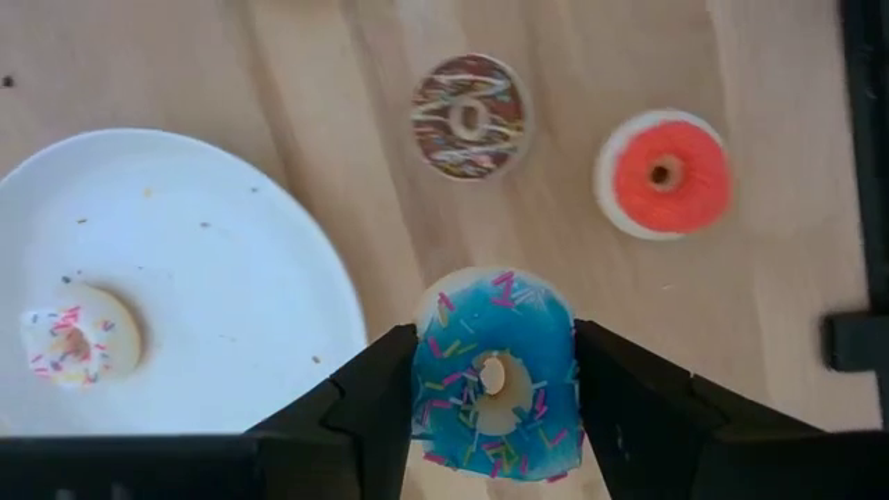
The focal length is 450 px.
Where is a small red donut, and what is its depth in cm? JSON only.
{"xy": [664, 175], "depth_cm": 17.6}
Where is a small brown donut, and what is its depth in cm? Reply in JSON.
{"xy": [470, 114], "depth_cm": 17.4}
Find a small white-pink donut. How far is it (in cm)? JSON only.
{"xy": [81, 335], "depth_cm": 20.8}
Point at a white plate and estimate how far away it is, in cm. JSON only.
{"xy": [182, 264], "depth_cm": 21.5}
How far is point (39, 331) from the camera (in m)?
0.207
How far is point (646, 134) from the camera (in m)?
0.167
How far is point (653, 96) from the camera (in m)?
0.182
